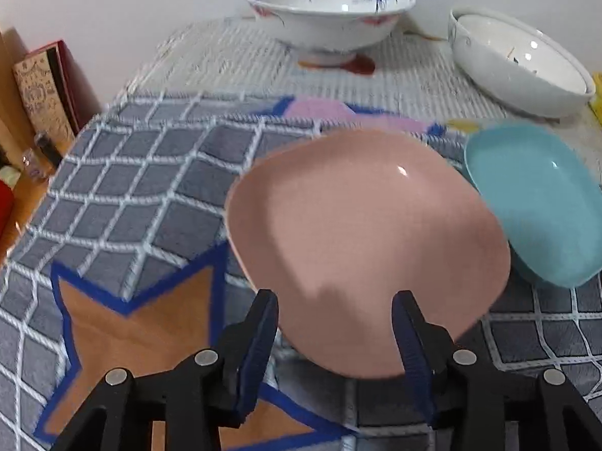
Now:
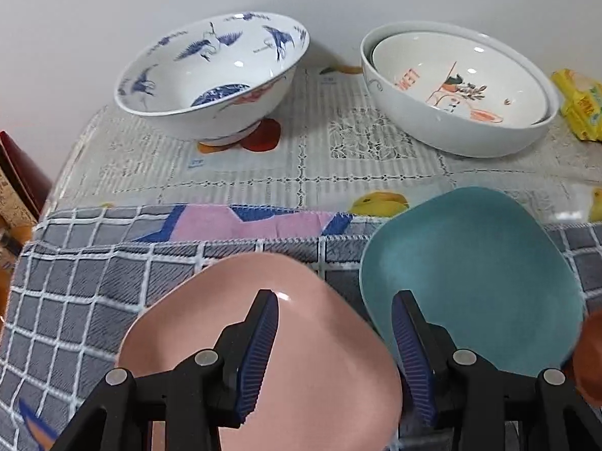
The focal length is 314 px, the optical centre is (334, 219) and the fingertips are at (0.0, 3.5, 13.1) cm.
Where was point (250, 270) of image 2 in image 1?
[371, 143]
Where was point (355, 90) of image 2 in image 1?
[432, 52]
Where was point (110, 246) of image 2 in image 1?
[211, 116]
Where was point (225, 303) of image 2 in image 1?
[344, 169]
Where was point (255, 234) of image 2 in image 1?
[368, 122]
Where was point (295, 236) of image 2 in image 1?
[403, 130]
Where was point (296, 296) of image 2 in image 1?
[414, 170]
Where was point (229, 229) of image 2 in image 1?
[343, 115]
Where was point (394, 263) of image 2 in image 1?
[479, 165]
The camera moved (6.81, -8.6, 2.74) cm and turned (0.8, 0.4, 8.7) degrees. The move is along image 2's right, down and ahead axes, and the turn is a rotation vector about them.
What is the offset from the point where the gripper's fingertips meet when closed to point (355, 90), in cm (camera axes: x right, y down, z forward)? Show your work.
Match in image 1: (432, 52)
Lens distortion: too large to triangulate
Depth: about 32.8 cm
Right of the camera: about 2.3 cm
Down from the camera: about -14.4 cm
Offset = (right, down, depth) - fingertips = (2.3, -14.4, 32.8) - (0.0, 3.5, 13.1) = (2.3, -17.9, 19.7) cm
Is that point where the fingertips would close? no
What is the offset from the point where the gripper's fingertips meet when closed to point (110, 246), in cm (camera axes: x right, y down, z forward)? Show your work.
Match in image 1: (211, 116)
Lens distortion: too large to triangulate
Depth: about 20.7 cm
Right of the camera: about -18.2 cm
Down from the camera: about 2.2 cm
Offset = (right, down, depth) - fingertips = (-18.2, 2.2, 20.7) - (0.0, 3.5, 13.1) = (-18.2, -1.3, 7.6) cm
Is that point where the fingertips would close? no
